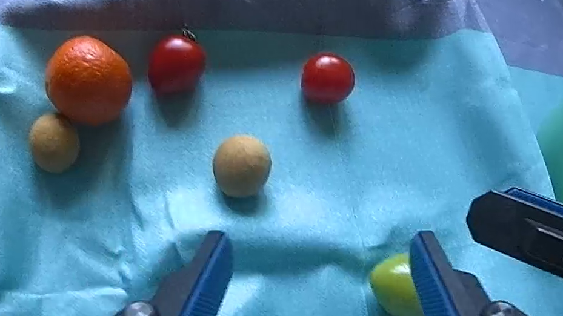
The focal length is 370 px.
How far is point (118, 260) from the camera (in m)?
0.137
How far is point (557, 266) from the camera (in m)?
0.093
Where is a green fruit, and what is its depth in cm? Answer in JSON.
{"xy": [391, 283], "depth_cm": 15.3}
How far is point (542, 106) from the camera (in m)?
0.280
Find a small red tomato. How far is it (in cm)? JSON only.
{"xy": [327, 75], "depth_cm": 18.7}
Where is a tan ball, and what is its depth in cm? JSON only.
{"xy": [243, 163], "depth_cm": 15.3}
